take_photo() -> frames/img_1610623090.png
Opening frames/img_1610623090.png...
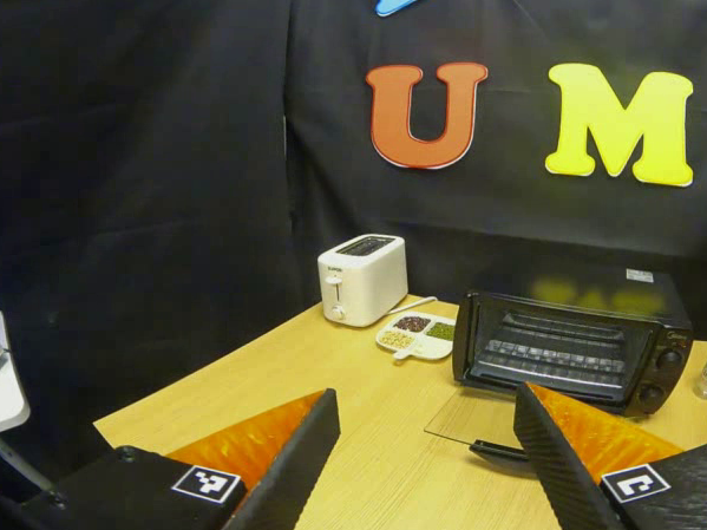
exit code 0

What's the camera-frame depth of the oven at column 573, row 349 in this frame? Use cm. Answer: ~51.2 centimeters
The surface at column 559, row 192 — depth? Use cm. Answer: ~69.8 centimeters
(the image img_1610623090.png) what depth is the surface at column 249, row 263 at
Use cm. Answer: ~96.1 centimeters
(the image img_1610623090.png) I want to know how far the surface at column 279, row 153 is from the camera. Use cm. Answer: ~90.4 centimeters
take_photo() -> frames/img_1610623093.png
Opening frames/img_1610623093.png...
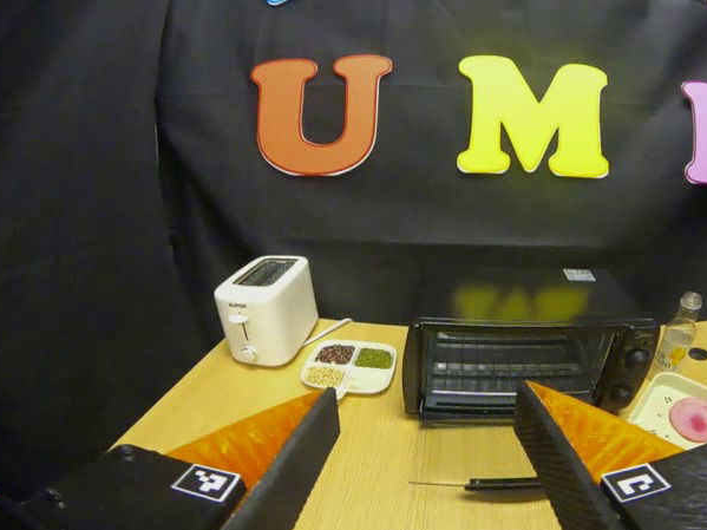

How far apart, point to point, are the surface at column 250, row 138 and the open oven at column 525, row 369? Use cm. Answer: ~70.9 centimeters
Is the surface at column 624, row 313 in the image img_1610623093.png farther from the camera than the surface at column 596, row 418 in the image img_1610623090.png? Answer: yes
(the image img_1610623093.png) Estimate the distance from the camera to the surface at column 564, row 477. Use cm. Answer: ~8.1 centimeters
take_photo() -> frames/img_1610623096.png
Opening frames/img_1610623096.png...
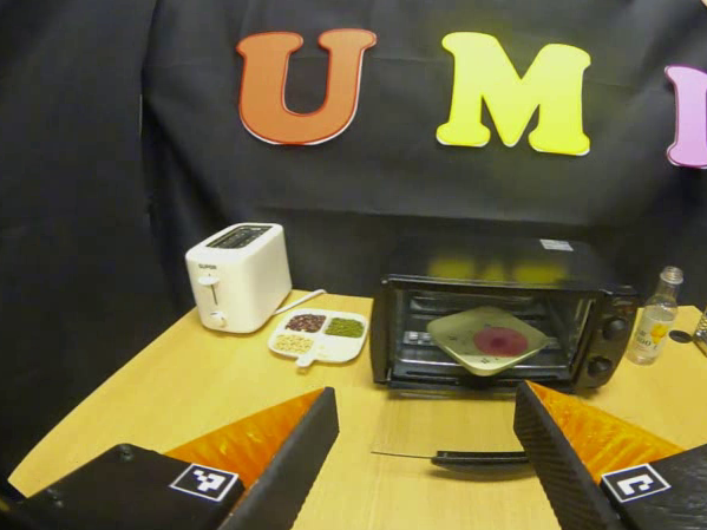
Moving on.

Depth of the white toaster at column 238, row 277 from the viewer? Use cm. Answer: ~55.7 centimeters
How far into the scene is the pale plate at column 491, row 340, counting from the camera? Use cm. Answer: ~47.2 centimeters
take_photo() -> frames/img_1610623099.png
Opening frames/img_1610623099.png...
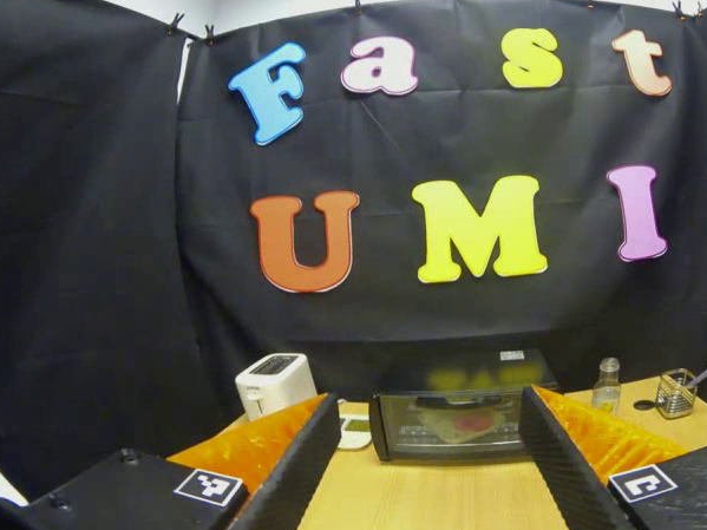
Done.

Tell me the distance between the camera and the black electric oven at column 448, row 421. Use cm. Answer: ~58.4 centimeters
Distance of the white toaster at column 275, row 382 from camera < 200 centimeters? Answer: yes
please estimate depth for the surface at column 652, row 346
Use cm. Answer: ~76.9 centimeters
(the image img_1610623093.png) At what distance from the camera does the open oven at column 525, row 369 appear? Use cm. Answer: ~50.0 centimeters
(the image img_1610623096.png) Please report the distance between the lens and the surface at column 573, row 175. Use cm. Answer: ~65.6 centimeters
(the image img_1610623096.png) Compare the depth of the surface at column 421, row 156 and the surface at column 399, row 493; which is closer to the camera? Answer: the surface at column 399, row 493
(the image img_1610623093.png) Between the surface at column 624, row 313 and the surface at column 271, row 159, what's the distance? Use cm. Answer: ~70.5 centimeters
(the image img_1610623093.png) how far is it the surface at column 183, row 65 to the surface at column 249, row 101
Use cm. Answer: ~19.2 centimeters
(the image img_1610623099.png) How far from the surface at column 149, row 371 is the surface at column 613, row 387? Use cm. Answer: ~104.9 centimeters
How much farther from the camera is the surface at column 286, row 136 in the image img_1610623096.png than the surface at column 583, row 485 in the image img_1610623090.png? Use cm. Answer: 66.0 centimeters
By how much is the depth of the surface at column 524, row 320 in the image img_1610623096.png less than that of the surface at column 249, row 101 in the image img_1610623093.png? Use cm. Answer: 17.2 centimeters
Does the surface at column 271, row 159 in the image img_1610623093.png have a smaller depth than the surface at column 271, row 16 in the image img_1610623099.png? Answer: yes
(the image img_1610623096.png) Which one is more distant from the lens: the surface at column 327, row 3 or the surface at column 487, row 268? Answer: the surface at column 327, row 3
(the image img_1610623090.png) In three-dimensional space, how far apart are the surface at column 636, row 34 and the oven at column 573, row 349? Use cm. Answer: ~76.7 centimeters
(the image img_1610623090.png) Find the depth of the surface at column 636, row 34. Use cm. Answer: ~48.9 centimeters
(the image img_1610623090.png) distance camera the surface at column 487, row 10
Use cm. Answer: ~65.0 centimeters
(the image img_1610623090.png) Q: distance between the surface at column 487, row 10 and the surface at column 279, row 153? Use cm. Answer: ~65.3 centimeters
